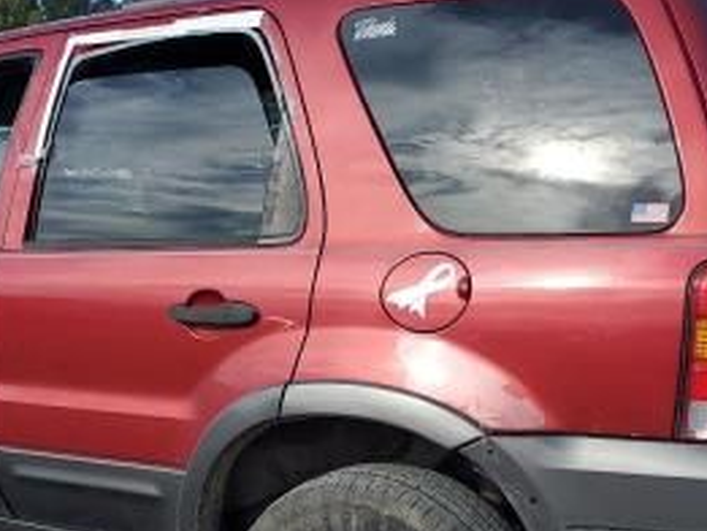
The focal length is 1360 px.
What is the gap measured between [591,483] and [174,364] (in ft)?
3.57

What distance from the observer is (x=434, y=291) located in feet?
9.53

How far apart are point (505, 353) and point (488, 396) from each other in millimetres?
96

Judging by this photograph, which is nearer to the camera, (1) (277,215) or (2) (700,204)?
(2) (700,204)

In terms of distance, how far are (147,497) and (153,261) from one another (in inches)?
23.3

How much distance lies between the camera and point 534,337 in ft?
9.10

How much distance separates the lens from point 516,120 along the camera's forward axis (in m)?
2.94

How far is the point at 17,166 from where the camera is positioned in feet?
12.2

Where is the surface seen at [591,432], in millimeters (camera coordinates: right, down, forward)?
(476, 334, 2737)

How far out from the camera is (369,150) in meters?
3.09

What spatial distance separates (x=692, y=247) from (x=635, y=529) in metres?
0.56

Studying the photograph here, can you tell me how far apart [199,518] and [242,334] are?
49 cm

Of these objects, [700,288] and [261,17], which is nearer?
[700,288]

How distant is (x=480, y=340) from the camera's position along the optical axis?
283 centimetres

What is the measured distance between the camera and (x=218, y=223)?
3.33 m

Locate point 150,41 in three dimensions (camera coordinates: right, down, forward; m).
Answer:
(-0.53, -0.57, 3.56)

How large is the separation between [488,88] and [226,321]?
800mm

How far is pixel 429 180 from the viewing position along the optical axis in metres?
3.01

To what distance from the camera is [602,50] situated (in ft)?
9.44

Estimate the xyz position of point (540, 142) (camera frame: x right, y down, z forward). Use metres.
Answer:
(0.39, -0.25, 2.90)
